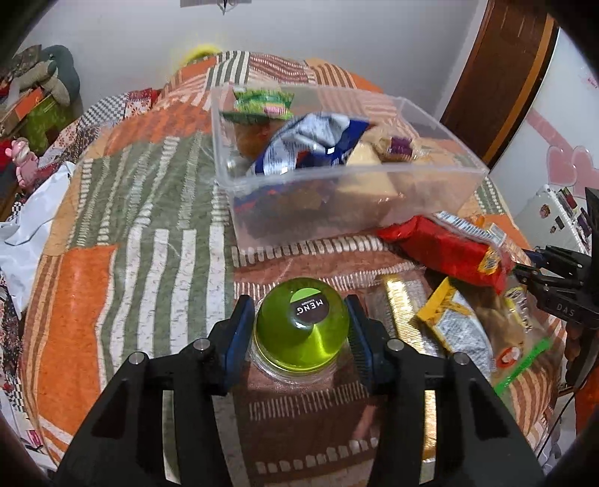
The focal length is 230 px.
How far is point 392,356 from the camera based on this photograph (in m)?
0.068

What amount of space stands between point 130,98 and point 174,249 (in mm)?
882

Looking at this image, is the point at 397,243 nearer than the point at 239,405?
No

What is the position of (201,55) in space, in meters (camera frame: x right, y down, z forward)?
(-0.593, -1.115, 0.937)

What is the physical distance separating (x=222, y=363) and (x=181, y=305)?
77 millimetres

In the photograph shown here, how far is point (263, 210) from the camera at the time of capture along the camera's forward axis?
0.427 ft

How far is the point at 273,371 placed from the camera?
0.109 m

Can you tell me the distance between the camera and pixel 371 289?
0.158 metres

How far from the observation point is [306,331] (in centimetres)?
9.0

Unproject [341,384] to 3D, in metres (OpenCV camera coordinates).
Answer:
(0.024, 0.083, 0.115)

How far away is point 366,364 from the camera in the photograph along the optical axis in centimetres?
7.1

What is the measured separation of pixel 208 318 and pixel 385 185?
143 mm

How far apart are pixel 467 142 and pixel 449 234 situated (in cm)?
214.5

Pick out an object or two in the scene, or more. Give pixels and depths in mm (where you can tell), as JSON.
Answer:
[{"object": "white cabinet", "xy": [554, 210]}, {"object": "red bag", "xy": [449, 251], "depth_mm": 145}, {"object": "green jelly cup", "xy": [301, 328], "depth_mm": 90}, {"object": "clear plastic bin", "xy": [431, 187]}, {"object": "wooden door", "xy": [513, 67]}]

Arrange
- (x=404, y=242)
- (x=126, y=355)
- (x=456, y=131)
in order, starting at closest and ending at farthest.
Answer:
(x=126, y=355)
(x=404, y=242)
(x=456, y=131)

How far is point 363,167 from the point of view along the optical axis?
0.128 meters

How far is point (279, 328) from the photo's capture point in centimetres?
9.2

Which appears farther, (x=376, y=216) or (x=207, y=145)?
(x=207, y=145)
